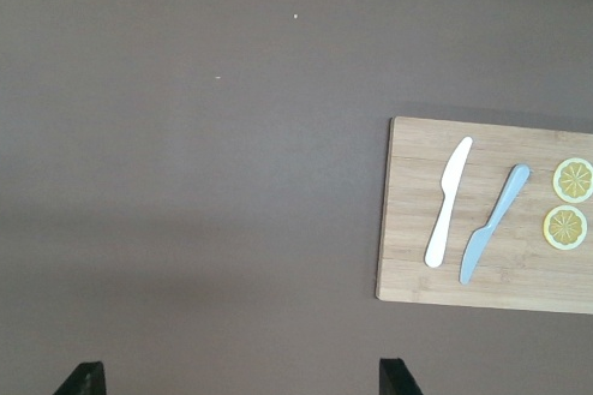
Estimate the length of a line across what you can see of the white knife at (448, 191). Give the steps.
True size ~ 16.6 cm
Edges: (430, 265), (461, 141)
Size in the image = sqrt((461 - 430)**2 + (265 - 141)**2) = 128 px
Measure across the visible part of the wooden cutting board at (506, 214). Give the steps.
True size ~ 23.6 cm
Edges: (499, 307), (514, 128)
Size in the image = sqrt((514 - 499)**2 + (307 - 128)**2) = 180 px
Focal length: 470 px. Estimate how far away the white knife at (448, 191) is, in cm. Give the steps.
Depth = focal length * true size / size in the image = 470 * 16.6 / 128 = 61.0 cm
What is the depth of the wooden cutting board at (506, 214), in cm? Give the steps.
Depth = focal length * true size / size in the image = 470 * 23.6 / 180 = 61.6 cm
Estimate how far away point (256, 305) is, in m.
0.61
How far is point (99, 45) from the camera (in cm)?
58.5
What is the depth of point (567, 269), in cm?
61.0
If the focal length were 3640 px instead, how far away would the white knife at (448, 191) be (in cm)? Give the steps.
Depth = focal length * true size / size in the image = 3640 * 16.6 / 128 = 472.1 cm
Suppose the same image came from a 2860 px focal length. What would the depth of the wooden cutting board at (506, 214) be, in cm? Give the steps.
Depth = focal length * true size / size in the image = 2860 * 23.6 / 180 = 375.0 cm
